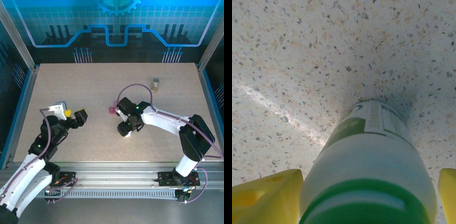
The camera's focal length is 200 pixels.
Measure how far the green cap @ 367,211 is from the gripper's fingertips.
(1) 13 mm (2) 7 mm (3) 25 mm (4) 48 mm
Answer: (4)
